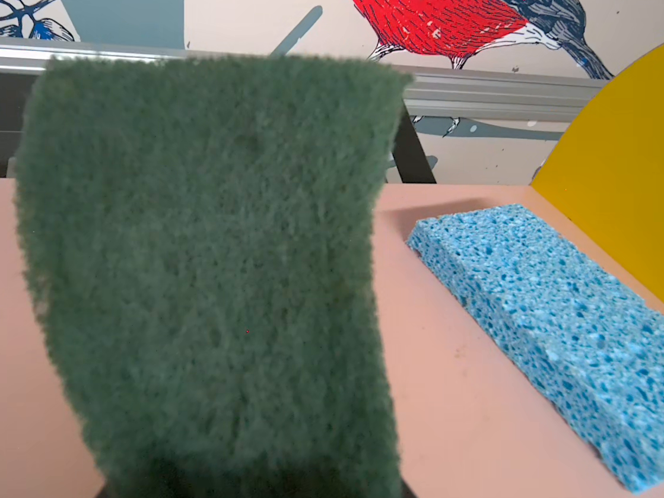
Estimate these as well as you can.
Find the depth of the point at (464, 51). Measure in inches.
about 17 inches
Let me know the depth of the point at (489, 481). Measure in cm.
about 14 centimetres
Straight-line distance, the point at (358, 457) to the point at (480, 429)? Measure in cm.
about 10 centimetres
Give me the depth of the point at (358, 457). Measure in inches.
about 3 inches
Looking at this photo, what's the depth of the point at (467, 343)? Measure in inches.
about 7 inches
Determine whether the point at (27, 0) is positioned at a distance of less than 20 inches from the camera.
yes
